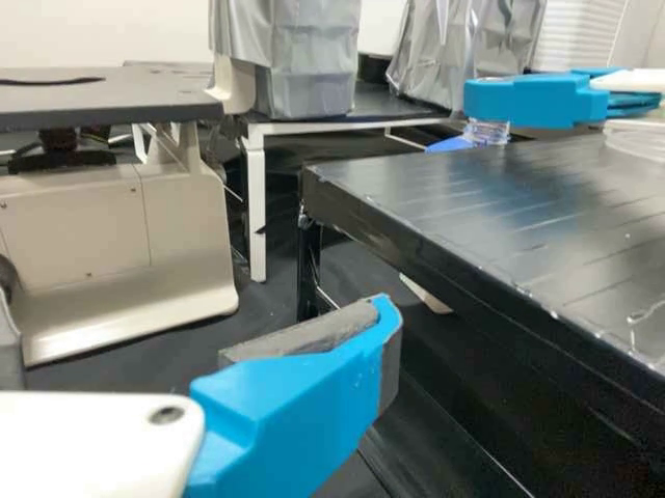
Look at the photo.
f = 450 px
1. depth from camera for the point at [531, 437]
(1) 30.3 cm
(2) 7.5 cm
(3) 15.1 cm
1
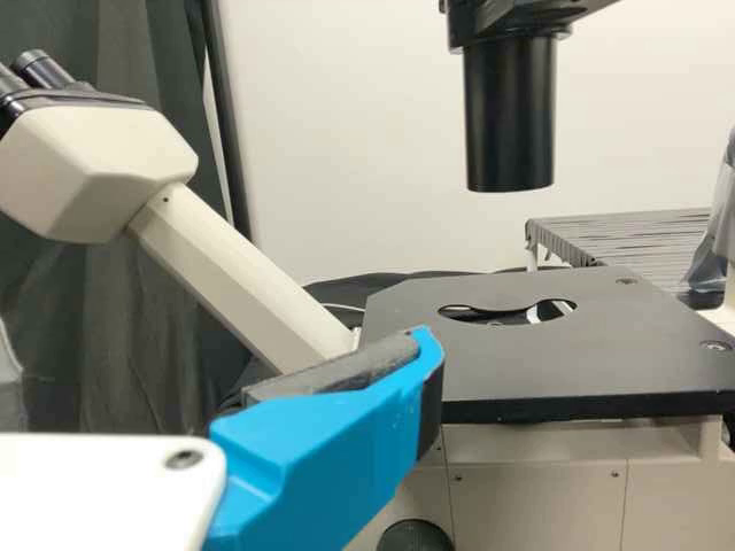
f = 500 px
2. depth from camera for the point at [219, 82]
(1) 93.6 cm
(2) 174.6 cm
1
